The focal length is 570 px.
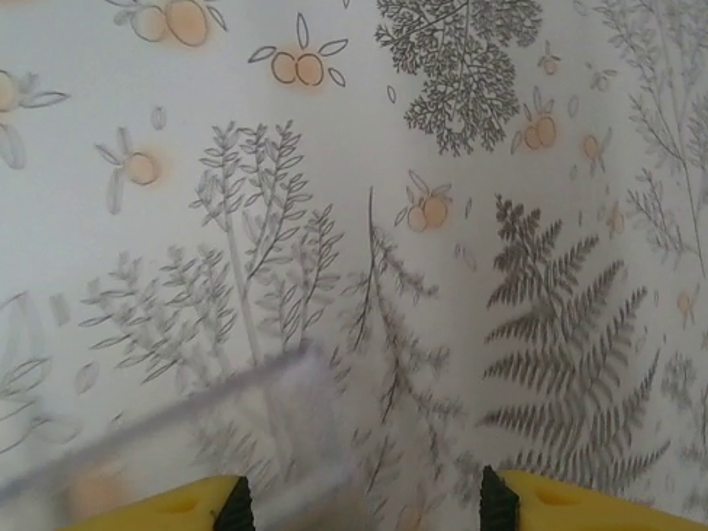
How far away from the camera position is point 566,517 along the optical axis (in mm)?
71

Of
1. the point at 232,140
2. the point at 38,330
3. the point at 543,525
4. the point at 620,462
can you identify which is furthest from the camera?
the point at 620,462

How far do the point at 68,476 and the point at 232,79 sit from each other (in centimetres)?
11.7

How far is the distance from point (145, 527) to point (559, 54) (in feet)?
0.704

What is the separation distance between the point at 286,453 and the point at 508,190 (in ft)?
0.396

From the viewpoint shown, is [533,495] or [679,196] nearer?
[533,495]

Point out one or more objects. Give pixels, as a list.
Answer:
- clear plastic tray [198,444]

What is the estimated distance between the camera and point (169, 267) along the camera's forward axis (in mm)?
157

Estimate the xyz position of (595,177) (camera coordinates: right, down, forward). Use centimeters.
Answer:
(9.8, -3.5, 22.8)

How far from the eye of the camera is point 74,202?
147mm

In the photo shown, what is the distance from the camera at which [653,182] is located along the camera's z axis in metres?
0.244

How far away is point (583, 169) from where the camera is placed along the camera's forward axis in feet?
0.739

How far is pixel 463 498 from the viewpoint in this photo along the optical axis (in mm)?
202

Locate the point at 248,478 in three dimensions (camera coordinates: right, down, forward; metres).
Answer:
(-0.031, 0.064, 0.168)

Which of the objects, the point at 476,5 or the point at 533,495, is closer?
the point at 533,495

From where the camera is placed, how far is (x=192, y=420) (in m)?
0.160

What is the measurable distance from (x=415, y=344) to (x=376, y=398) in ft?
0.074

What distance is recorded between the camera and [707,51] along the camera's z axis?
25.8cm
